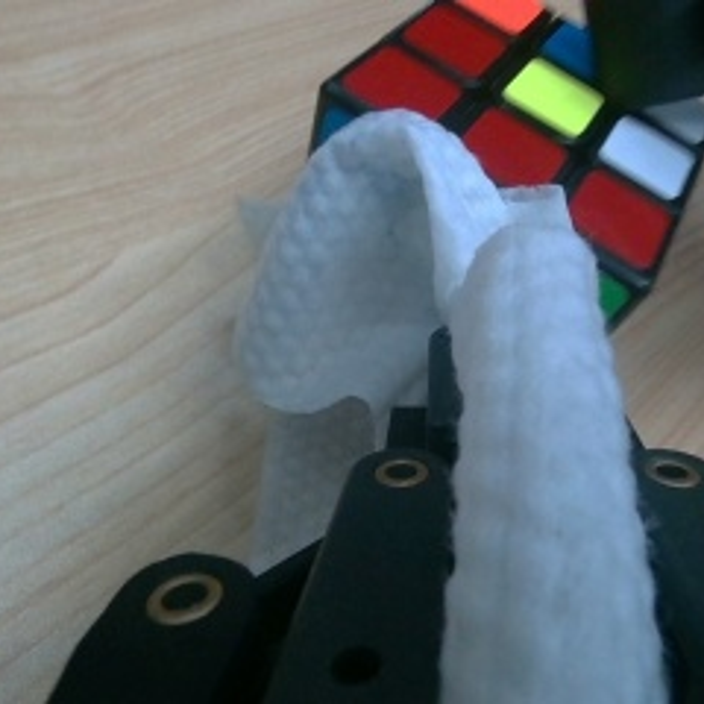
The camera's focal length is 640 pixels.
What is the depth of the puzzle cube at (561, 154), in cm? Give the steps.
True span ≈ 5.9 cm
Edge pixels: (377, 46), (675, 222)
Span in pixels = √((675 - 377)² + (222 - 46)²) = 346 px
Depth = focal length · true span / span in pixels = 640 · 5.9 / 346 = 10.9 cm
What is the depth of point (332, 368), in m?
0.098
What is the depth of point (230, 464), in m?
0.114
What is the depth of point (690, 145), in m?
0.119
